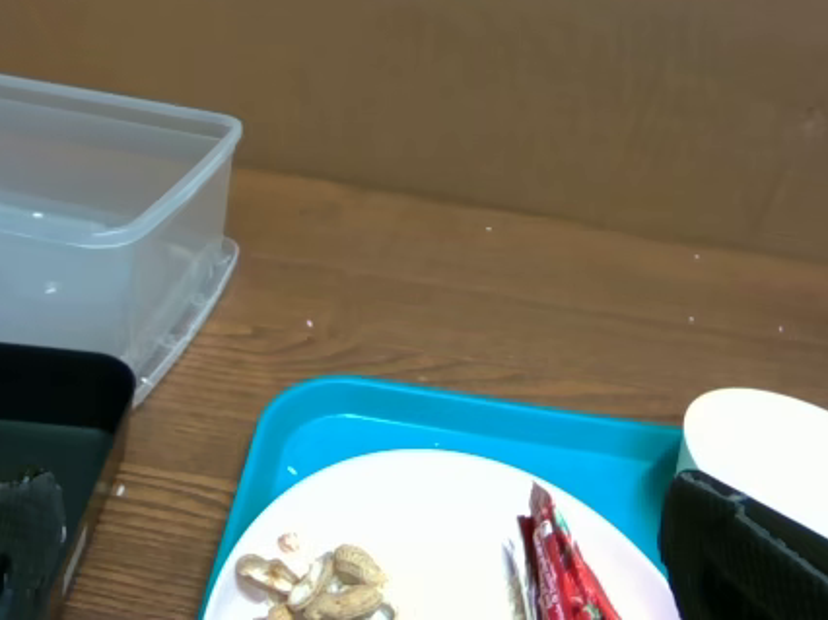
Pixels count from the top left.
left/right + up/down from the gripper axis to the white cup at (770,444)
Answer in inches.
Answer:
8.4 inches to the right, then 6.0 inches down
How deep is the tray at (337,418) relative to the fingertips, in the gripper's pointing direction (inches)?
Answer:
7.8 inches
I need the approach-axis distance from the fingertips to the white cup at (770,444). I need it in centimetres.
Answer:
18.3 centimetres
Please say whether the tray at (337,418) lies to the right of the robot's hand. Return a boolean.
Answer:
false
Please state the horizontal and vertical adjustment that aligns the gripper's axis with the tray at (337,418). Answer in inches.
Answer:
0.5 inches to the left, then 5.8 inches down
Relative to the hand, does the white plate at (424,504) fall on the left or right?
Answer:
right
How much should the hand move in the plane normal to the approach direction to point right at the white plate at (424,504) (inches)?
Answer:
1.1 inches to the right, then 5.9 inches down
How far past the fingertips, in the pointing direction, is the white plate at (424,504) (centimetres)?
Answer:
14.1 centimetres
